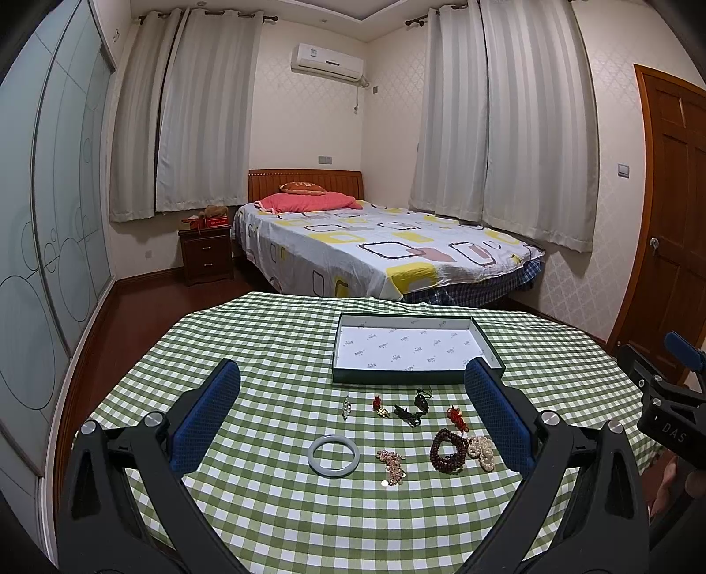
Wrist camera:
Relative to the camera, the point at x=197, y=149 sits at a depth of 192.8 centimeters.
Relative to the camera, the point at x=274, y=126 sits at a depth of 237.5 centimeters.
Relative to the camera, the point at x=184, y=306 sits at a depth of 170.3 centimeters.
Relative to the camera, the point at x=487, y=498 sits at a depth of 23.5 centimeters.
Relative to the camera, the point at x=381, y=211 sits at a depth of 243.2 centimeters.
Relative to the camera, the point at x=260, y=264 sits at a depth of 188.1 centimeters.
